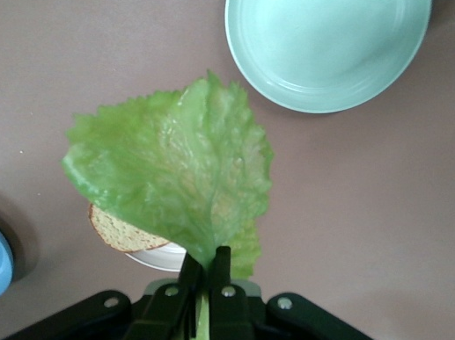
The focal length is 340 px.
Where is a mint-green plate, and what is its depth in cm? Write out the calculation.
Location: (327, 11)
Edges: (225, 21), (427, 21)
Span in pixels = 427 - 225 = 202 px
Actual span ~ 19.7 cm
Depth = focal length * actual span / span in pixels = 340 * 19.7 / 202 = 33.2 cm
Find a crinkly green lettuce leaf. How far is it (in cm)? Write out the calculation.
Location: (174, 162)
Edges: (143, 229), (224, 86)
Span in pixels = sqrt((224 - 143)**2 + (229 - 86)**2) = 164 px
Actual span ~ 7.5 cm
Depth = focal length * actual span / span in pixels = 340 * 7.5 / 164 = 15.5 cm
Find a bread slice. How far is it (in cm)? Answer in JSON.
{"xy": [118, 234], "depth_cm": 44.7}
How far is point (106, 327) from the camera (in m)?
0.102
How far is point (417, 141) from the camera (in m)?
0.408
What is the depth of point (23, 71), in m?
0.408
